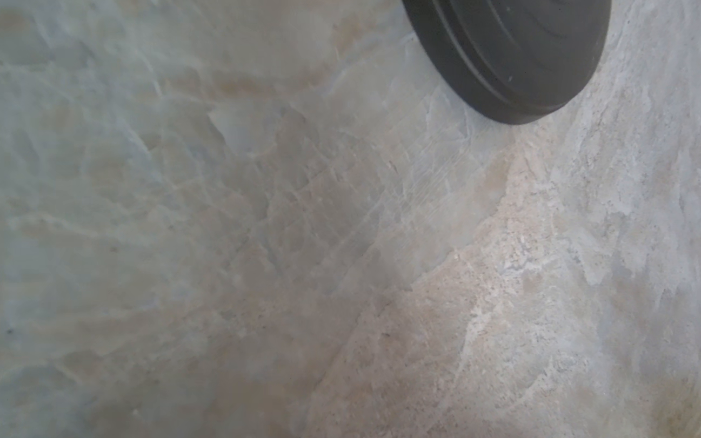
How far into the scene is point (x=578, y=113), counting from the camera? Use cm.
About 17.1 cm.
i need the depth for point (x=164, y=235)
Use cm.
It's 8.4 cm away.
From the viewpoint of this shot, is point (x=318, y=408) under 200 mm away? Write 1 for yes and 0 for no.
1
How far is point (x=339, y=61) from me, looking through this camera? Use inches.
Point (x=339, y=61) sits about 4.3 in away.
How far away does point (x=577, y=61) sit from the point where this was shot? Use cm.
Depth: 14.6 cm.
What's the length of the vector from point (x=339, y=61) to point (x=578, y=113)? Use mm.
It comes to 127 mm.
